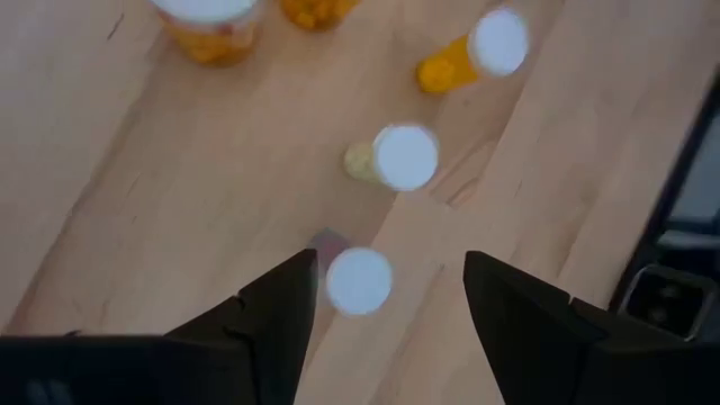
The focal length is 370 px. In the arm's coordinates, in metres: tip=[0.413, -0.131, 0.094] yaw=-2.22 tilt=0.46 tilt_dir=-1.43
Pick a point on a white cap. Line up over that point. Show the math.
White cap: pixel (358, 286)
Spot straight below the gripper: (356, 251)
Gap right in the picture ≈ 0.000 m
Gap up in the picture ≈ -0.014 m
Picture right, in the arm's axes = (cos(yaw), sin(yaw)) = (cos(-2.22), sin(-2.22)) = (-0.605, -0.797)
Picture up, in the arm's axes = (-sin(yaw), cos(yaw)) = (0.797, -0.605)
Move = gap right · picture right + gap up · picture up = 0.000 · (-0.605, -0.797) + (-0.014) · (0.797, -0.605) = (-0.011, 0.008) m
New position = tip + move = (0.413, -0.131) + (-0.011, 0.008) = (0.402, -0.123) m
Distance to move = √((-0.011)² + 0.008²) = 0.014 m
Already lined up (within 0.02 m)? 0.014 < 0.02, so yes
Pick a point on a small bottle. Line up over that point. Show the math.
Small bottle: pixel (484, 55)
Spot straight below the gripper: (356, 251)
Gap right in the picture ≈ 0.055 m
Gap up in the picture ≈ 0.082 m
Picture right, in the arm's axes = (cos(yaw), sin(yaw)) = (cos(-2.22), sin(-2.22)) = (-0.605, -0.797)
Picture up, in the arm's axes = (-sin(yaw), cos(yaw)) = (0.797, -0.605)
Move = gap right · picture right + gap up · picture up = 0.055 · (-0.605, -0.797) + 0.082 · (0.797, -0.605) = (0.032, -0.093) m
New position = tip + move = (0.413, -0.131) + (0.032, -0.093) = (0.445, -0.224) m
Distance to move = √(0.032² + (-0.093)²) = 0.098 m
Already lined up (within 0.02 m)? 0.098 ≥ 0.02, so no
